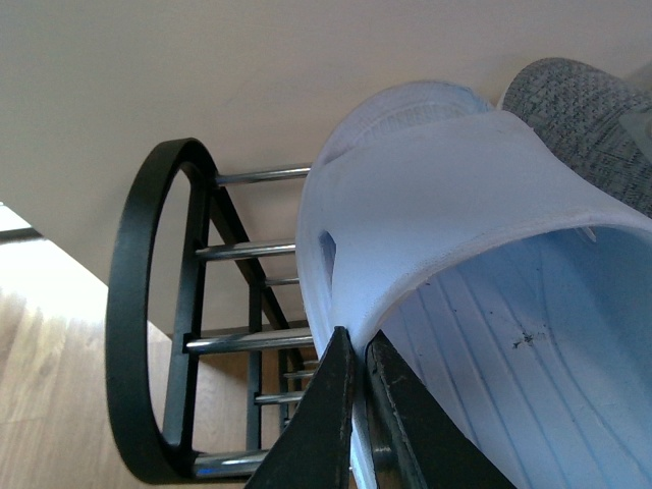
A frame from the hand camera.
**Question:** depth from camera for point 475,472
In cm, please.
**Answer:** 5.8cm.

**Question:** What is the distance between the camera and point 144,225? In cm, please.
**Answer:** 16.8cm.

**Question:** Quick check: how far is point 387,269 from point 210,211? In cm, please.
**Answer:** 19.2cm.

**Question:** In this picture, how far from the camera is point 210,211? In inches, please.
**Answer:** 10.1in.

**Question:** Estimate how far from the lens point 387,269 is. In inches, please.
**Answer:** 3.5in.

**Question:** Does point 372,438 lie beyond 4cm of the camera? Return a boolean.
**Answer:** True

